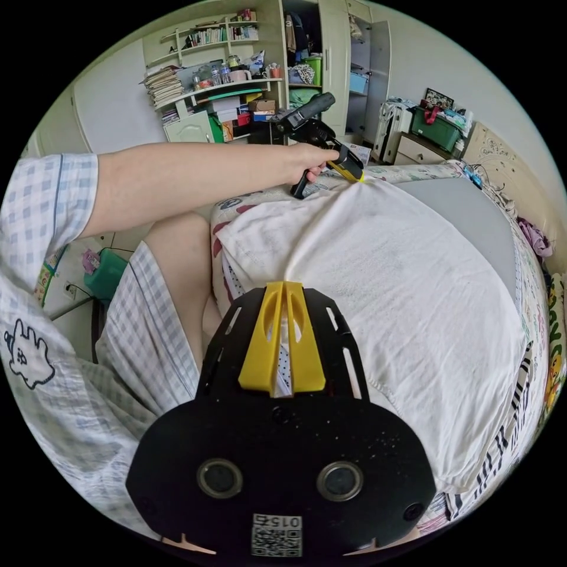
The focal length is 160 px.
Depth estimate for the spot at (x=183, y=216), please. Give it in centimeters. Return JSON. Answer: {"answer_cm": 25.8}
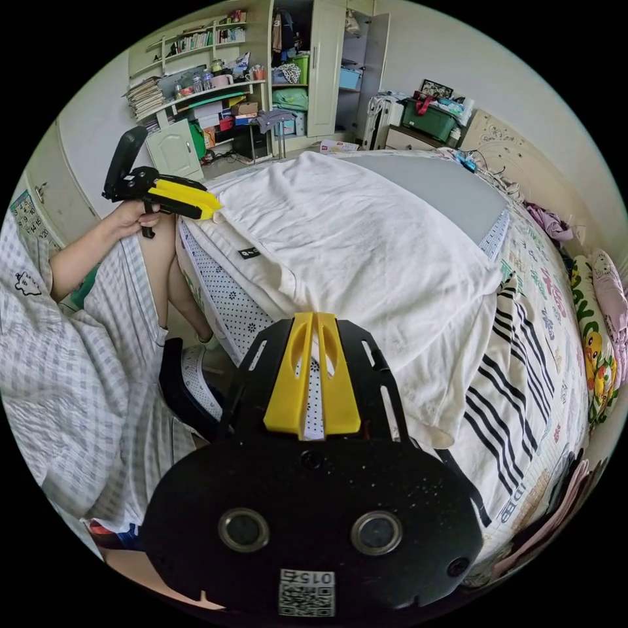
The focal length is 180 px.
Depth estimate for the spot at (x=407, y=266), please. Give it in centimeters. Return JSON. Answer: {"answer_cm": 28.7}
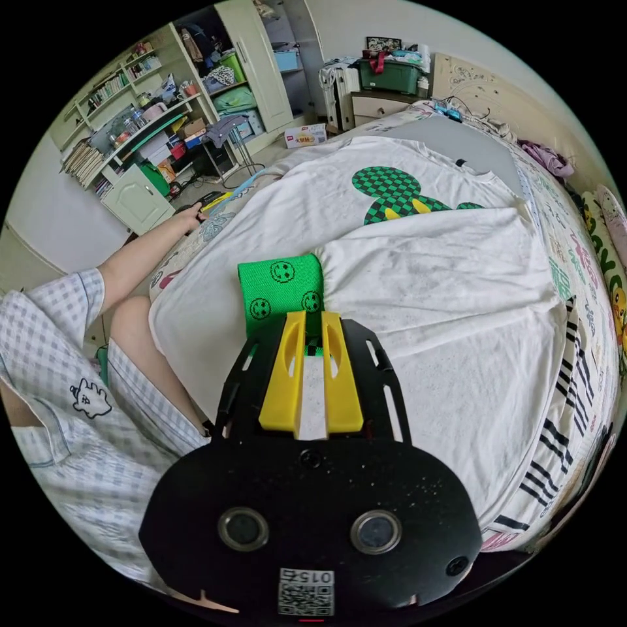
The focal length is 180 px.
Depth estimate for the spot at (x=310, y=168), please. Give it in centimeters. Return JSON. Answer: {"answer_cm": 35.6}
